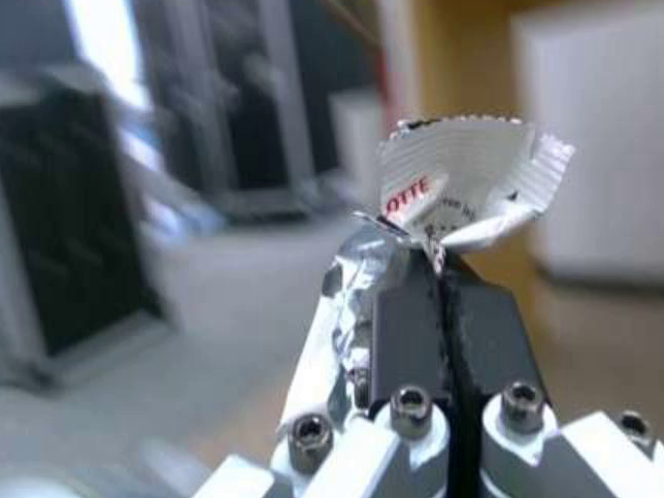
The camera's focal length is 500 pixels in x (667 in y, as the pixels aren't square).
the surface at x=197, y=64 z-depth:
2.92 m
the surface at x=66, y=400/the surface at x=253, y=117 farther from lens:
The surface at x=253, y=117
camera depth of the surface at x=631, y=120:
1.15 m
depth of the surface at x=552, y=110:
1.28 m
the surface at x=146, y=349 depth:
1.68 m
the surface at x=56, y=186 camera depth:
1.65 m
